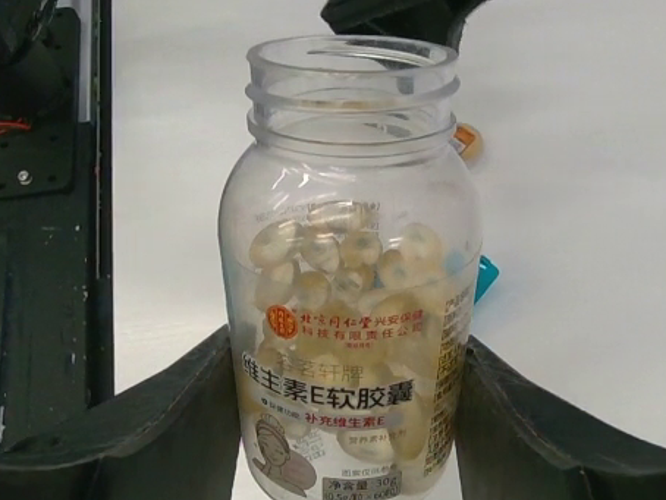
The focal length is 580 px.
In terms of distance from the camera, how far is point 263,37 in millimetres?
537

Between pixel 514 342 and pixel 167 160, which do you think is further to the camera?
pixel 167 160

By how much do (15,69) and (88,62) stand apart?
0.304ft

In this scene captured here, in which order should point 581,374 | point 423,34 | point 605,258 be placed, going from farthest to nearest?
1. point 605,258
2. point 581,374
3. point 423,34

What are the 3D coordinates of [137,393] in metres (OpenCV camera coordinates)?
(-0.034, 0.025, 0.100)

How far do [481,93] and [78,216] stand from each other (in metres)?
0.348

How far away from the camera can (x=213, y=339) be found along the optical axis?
136 millimetres

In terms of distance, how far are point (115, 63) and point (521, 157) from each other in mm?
368

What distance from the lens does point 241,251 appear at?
0.321ft

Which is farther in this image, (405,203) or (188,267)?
(188,267)

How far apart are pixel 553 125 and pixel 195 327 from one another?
0.333 m

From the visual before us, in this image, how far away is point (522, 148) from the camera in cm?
47.0

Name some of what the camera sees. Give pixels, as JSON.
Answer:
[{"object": "uncapped clear plastic bottle", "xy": [349, 144]}]

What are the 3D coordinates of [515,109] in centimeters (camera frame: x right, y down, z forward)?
(15.6, -12.0, 48.7)

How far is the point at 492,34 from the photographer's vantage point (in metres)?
0.525

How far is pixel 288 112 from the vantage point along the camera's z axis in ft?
0.291

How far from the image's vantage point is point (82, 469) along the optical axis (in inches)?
2.50

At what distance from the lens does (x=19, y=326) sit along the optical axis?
1.389 feet
